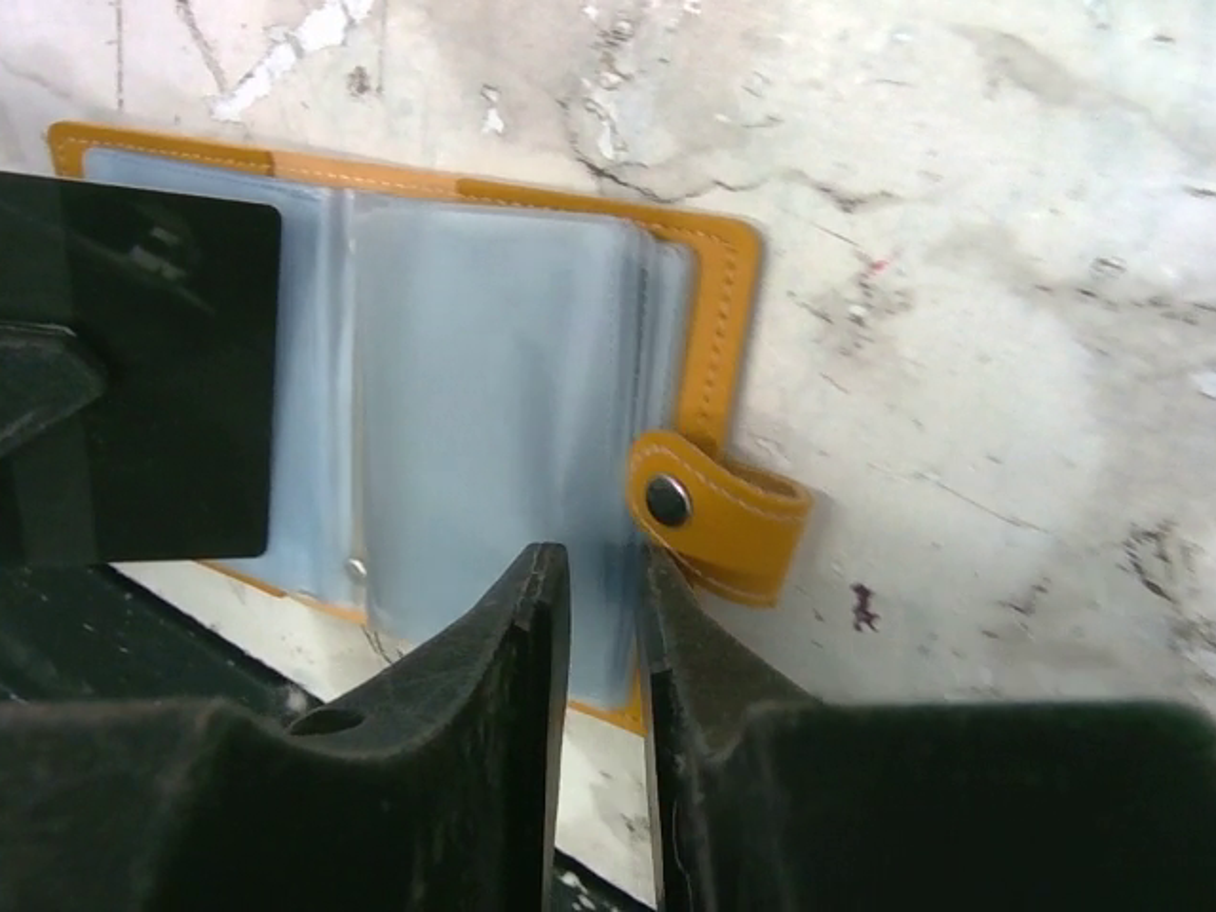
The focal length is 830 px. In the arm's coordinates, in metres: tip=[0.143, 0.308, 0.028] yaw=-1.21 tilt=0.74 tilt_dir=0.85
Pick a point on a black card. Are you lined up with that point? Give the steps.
Black card: pixel (141, 266)
Spot straight below the gripper: (621, 549)
Error right in the image ≈ -0.084 m
Error up in the image ≈ 0.054 m
Image right, in the arm's axes = (cos(yaw), sin(yaw)) = (cos(-1.21), sin(-1.21)) = (0.353, -0.936)
Image up, in the arm's axes = (-sin(yaw), cos(yaw)) = (0.936, 0.353)
Move = error right × image right + error up × image up = -0.084 × (0.353, -0.936) + 0.054 × (0.936, 0.353) = (0.021, 0.098) m
Target = tip + move = (0.143, 0.308) + (0.021, 0.098) = (0.164, 0.406) m
Length of the move = √(0.021² + 0.098²) = 0.100 m
Lined up (within 0.02 m)? 0.100 ≥ 0.02, so no
